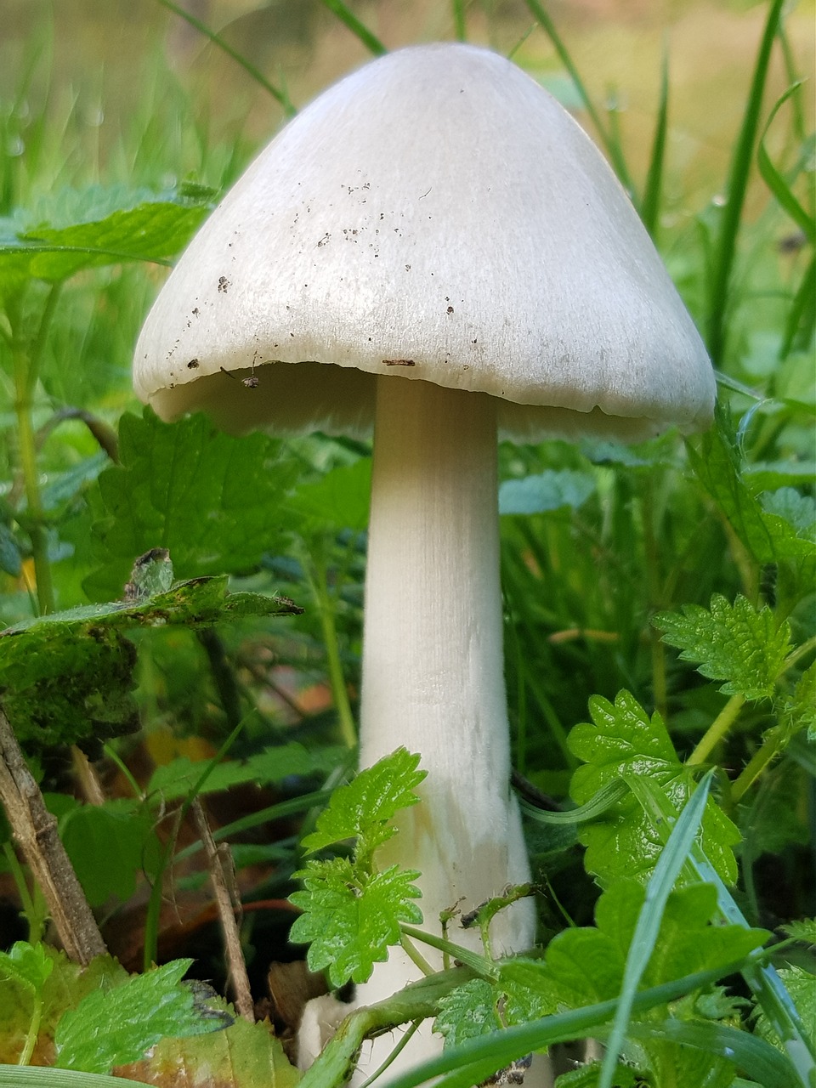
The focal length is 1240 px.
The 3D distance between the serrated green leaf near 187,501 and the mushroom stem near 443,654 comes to 5.0 cm.
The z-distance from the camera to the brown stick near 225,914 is 18.2 cm.
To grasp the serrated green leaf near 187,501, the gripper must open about 3.5 cm.
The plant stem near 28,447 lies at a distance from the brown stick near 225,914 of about 8.9 cm.
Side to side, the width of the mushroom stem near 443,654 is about 2.2 cm.
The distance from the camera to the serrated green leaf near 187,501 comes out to 21.0 cm.
